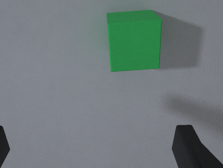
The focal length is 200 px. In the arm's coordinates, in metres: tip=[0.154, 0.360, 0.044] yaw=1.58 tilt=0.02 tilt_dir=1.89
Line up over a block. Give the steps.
Block: at (134, 40)
Spot straight below the gripper: (95, 60)
Error right in the image ≈ 0.032 m
Error up in the image ≈ 0.036 m
Image right, in the arm's axes = (cos(yaw), sin(yaw)) = (cos(1.58), sin(1.58)) = (-0.009, 1.000)
Image up, in the arm's axes = (-sin(yaw), cos(yaw)) = (-1.000, -0.009)
Move = error right · image right + error up · image up = 0.032 · (-0.009, 1.000) + 0.036 · (-1.000, -0.009) = (-0.036, 0.032) m
Target = tip + move = (0.154, 0.360) + (-0.036, 0.032) = (0.118, 0.392) m
Length of the move = √((-0.036)² + 0.032²) = 0.048 m
Lined up before the move (within 0.02 m)? 0.048 ≥ 0.02, so no
